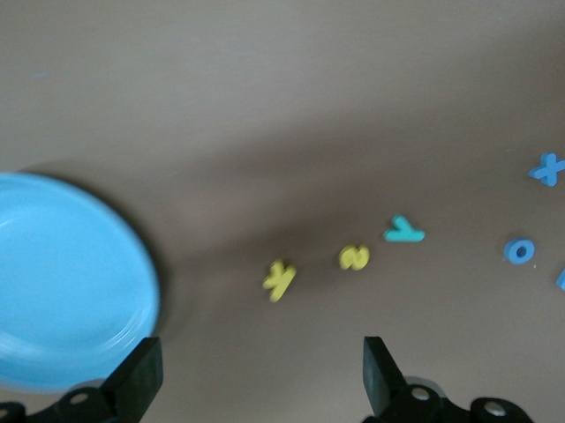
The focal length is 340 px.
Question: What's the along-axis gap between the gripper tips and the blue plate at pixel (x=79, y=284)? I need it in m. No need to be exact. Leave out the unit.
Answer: 0.13

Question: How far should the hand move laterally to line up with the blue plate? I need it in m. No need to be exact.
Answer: left 0.17

